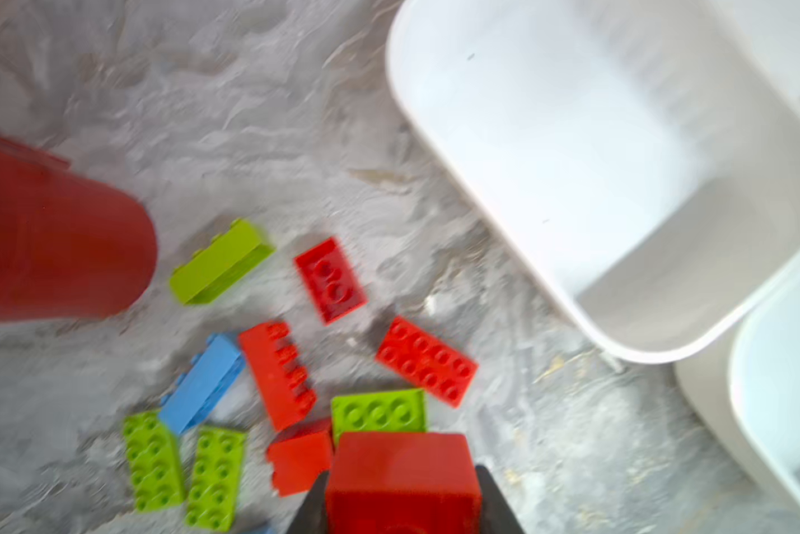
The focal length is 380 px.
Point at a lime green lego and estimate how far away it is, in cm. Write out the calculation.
Position in the image: (238, 251)
Edges: (178, 298), (259, 232)
Size in pixels = sqrt((259 - 178)^2 + (298 - 232)^2) = 104 px
Actual size: about 6.6 cm
Depth = focal length * actual size / size in pixels = 380 * 6.6 / 104 = 24.1 cm
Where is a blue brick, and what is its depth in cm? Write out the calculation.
Position in the image: (204, 384)
Edges: (169, 428), (233, 343)
Size in pixels = sqrt((233 - 169)^2 + (428 - 343)^2) = 106 px
Actual size: about 6.6 cm
Depth = focal length * actual size / size in pixels = 380 * 6.6 / 106 = 23.7 cm
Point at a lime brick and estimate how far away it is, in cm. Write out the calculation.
Position in the image: (379, 412)
Edges: (332, 420), (426, 411)
Size in pixels = sqrt((426 - 332)^2 + (420 - 411)^2) = 94 px
Actual size: about 6.5 cm
Depth = focal length * actual size / size in pixels = 380 * 6.5 / 94 = 26.3 cm
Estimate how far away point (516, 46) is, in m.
0.27
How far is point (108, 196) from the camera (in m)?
0.25
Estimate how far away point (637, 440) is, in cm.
26.2
